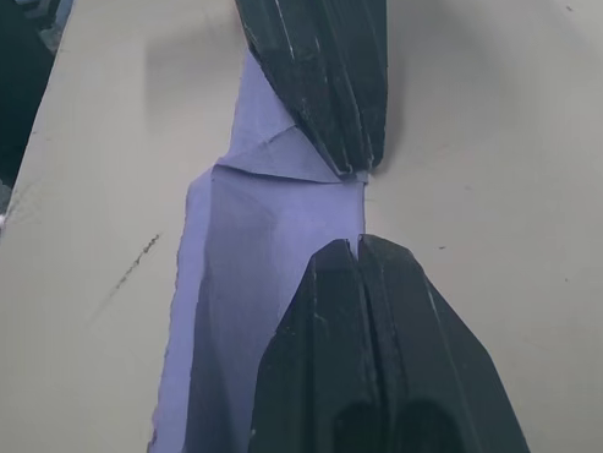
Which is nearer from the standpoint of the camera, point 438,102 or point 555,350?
point 555,350

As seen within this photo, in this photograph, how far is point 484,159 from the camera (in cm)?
11.2

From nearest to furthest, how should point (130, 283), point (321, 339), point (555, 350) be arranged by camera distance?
point (321, 339)
point (555, 350)
point (130, 283)

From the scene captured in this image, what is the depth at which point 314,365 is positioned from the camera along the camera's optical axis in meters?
0.063

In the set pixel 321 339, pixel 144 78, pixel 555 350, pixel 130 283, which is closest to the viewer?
pixel 321 339

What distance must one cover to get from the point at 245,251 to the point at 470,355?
2.19 inches

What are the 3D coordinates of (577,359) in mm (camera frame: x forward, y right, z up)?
(87, 51, -25)

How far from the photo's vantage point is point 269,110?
0.130 metres

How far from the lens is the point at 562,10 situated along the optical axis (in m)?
0.132

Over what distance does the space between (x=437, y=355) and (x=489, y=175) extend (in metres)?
0.060

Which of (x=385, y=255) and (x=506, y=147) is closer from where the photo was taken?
(x=385, y=255)

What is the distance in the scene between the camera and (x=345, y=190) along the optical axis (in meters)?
0.114

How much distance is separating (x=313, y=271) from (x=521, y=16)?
0.107m

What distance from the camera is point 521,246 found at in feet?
0.327

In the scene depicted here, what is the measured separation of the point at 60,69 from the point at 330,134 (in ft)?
0.398

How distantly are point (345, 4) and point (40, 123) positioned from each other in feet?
0.370

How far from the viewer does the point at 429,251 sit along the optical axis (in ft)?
0.342

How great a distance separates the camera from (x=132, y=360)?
107 mm

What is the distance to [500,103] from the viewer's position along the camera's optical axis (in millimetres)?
119

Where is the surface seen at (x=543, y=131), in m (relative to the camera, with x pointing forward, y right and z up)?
(0.112, 0.058, 0.023)

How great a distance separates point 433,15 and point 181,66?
0.083 meters

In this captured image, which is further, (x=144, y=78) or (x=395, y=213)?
(x=144, y=78)

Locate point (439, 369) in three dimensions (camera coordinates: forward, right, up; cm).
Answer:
(6.2, 1.8, -1.8)
